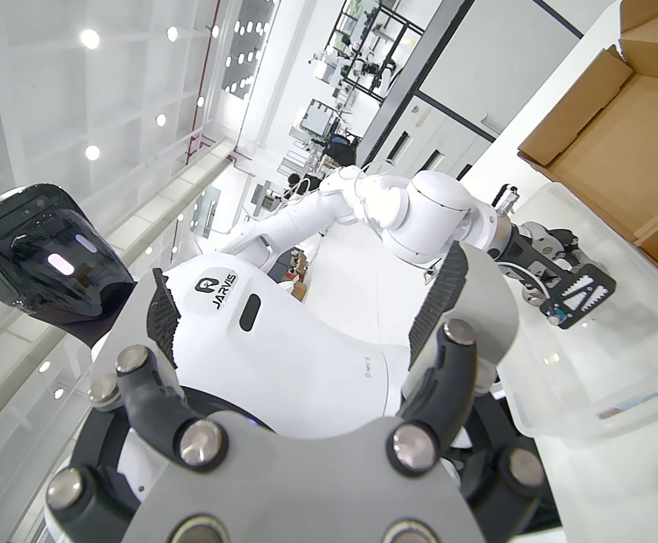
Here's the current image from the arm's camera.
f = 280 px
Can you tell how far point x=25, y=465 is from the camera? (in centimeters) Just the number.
351.1
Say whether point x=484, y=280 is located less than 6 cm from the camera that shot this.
Nope.
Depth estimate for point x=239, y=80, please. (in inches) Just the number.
205.2
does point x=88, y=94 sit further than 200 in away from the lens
Nope.
